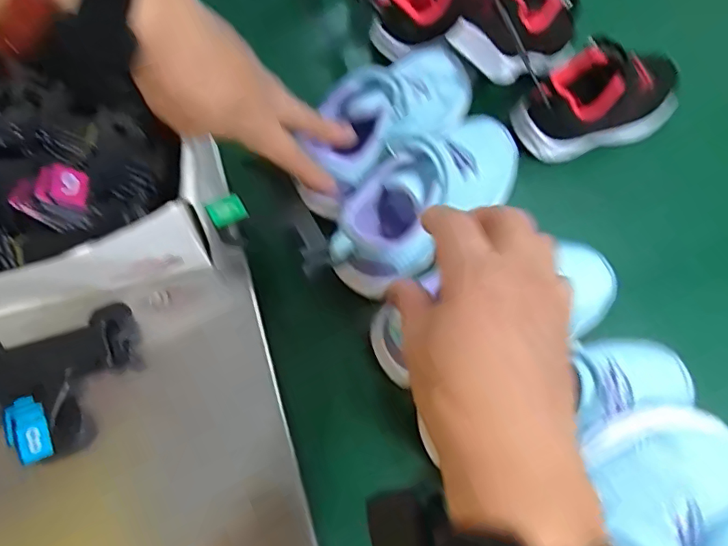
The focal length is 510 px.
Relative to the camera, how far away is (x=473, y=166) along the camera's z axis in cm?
38.3

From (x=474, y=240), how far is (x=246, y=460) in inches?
13.92

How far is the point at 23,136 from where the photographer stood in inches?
11.79

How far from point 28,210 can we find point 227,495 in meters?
0.303

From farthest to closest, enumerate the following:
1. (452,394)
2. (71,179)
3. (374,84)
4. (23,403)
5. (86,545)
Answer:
(86,545), (374,84), (23,403), (71,179), (452,394)

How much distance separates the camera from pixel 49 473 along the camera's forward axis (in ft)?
1.401

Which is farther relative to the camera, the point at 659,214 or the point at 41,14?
the point at 659,214

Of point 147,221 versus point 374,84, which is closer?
point 147,221

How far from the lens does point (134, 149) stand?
1.113ft

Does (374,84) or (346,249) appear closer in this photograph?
(346,249)

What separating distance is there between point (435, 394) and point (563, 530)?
0.193 feet

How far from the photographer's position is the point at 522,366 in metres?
0.180

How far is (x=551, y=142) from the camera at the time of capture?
1.448 feet

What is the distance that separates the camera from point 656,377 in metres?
0.330

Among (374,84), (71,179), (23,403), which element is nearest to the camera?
(71,179)

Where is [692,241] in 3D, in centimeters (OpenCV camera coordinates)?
(30.6, -2.9, 47.5)

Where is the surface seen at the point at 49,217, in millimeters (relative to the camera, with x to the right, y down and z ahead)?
(-182, -32, 295)

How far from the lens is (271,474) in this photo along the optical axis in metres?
0.472

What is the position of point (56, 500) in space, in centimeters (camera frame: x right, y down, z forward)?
(-25.7, 19.1, 42.7)

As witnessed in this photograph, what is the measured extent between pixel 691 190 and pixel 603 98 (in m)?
0.152

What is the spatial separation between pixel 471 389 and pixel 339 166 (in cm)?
23.5

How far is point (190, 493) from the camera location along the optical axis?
0.461 metres

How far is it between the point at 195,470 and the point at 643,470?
1.199ft
